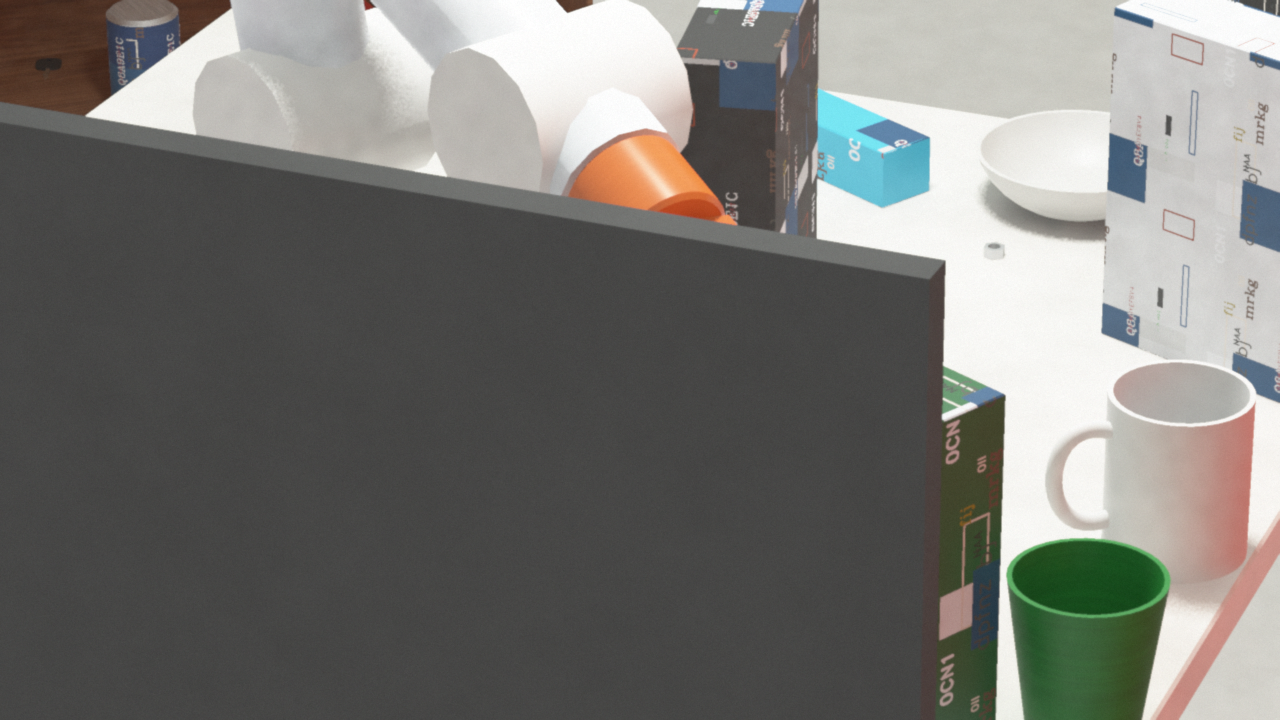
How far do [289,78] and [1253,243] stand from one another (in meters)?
0.586

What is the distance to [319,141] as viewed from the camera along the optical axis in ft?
8.527

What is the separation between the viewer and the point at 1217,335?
264.1cm

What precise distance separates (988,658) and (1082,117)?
774mm

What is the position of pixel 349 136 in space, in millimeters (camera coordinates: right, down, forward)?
(-175, -135, 2613)

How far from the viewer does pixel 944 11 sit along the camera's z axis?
208.00 inches

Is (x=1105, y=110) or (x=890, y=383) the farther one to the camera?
(x=1105, y=110)

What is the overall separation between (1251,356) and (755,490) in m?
0.849

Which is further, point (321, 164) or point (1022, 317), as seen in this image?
point (1022, 317)

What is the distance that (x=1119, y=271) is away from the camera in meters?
2.683

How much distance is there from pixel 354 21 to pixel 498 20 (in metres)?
0.155

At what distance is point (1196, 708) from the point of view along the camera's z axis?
380.5 cm

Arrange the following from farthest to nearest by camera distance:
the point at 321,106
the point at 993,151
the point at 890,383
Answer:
1. the point at 993,151
2. the point at 321,106
3. the point at 890,383

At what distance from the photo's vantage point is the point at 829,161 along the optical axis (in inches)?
114.73

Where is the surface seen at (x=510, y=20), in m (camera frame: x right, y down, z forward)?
(-0.075, -0.196, 2.497)

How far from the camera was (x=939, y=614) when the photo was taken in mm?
2198

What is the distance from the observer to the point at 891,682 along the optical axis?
1.857 meters

